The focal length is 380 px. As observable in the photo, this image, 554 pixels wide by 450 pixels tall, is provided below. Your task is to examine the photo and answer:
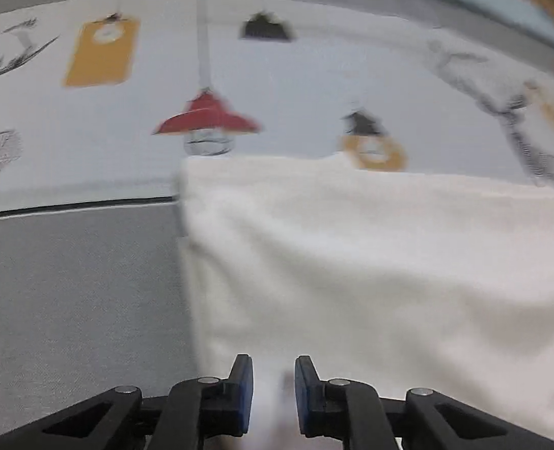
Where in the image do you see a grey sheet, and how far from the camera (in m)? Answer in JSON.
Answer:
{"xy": [31, 299], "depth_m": 0.188}

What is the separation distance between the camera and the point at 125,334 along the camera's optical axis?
19.2 cm

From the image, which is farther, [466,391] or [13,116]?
[13,116]

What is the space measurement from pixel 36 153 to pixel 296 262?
0.682ft

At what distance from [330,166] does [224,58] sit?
6.47 inches

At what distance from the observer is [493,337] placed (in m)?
0.21

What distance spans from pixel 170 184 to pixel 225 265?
3.44 inches

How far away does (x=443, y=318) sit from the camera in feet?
0.67

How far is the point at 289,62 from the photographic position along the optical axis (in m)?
0.35

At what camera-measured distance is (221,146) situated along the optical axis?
0.27 meters

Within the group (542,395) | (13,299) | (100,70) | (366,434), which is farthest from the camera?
(100,70)

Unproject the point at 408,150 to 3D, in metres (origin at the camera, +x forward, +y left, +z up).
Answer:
(0.318, -0.115, 0.068)

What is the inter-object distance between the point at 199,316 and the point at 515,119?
17.87 inches

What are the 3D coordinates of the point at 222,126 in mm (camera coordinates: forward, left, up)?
(284, 41, 77)

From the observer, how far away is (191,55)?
1.068 ft

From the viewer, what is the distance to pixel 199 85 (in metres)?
0.30

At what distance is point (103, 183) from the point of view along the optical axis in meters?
0.24

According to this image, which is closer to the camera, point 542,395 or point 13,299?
point 13,299

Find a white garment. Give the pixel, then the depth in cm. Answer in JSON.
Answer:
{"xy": [414, 267], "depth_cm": 21.3}
